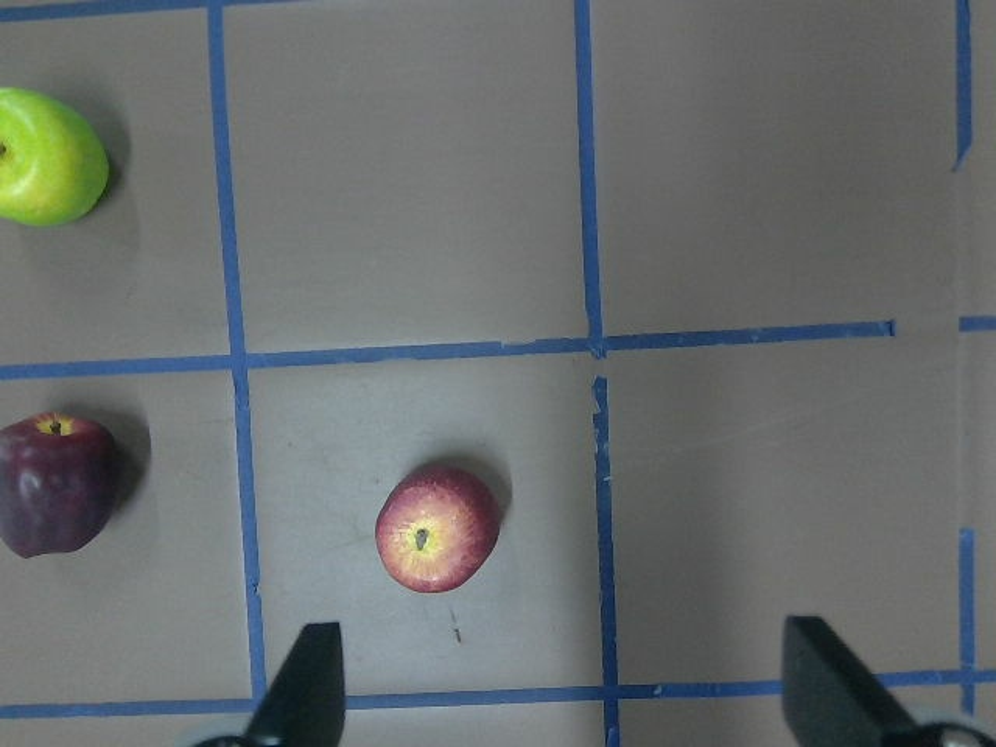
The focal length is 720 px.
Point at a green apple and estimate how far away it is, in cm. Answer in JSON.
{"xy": [53, 159], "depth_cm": 43.2}
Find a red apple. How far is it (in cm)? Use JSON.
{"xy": [441, 517], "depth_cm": 42.6}
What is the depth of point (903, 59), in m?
0.46
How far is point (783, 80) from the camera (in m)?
0.47
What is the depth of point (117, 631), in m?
0.50
